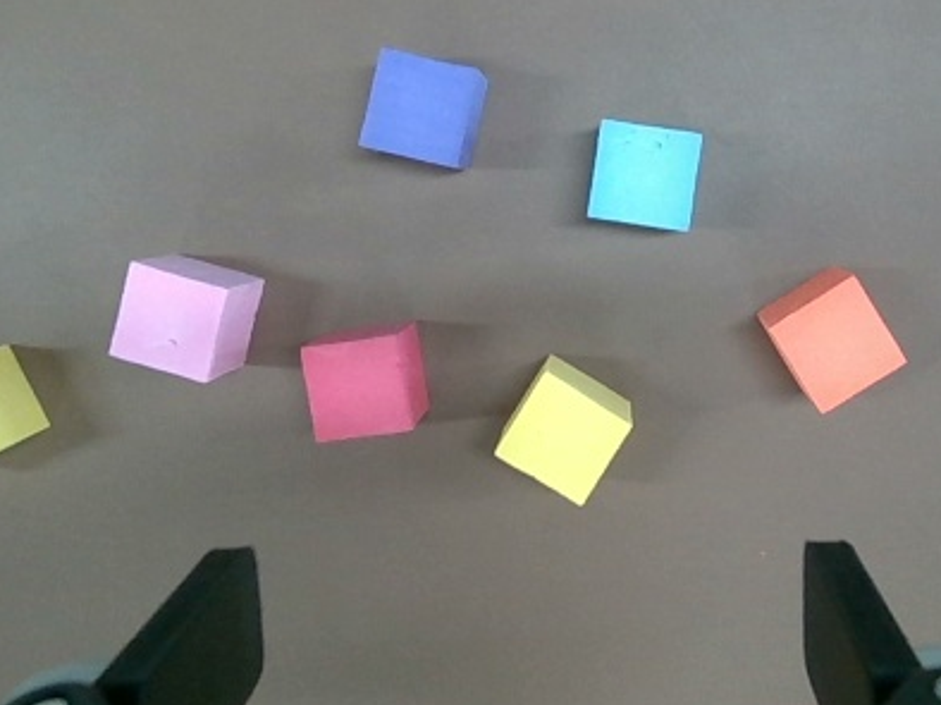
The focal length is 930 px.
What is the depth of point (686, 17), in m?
0.60
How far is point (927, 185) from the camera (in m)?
0.60
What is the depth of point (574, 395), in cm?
55.3
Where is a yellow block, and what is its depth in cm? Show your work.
Pixel: (569, 424)
Edges: (536, 479), (596, 381)
Span in pixels = √((596 - 536)² + (479 - 381)²) = 115 px
True span ≈ 7.0 cm
Depth = focal length · true span / span in pixels = 930 · 7.0 / 115 = 56.6 cm
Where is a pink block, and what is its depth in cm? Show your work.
Pixel: (187, 309)
Edges: (123, 301), (250, 334)
Span in pixels = √((250 - 123)² + (334 - 301)²) = 131 px
True span ≈ 7.7 cm
Depth = focal length · true span / span in pixels = 930 · 7.7 / 131 = 54.7 cm
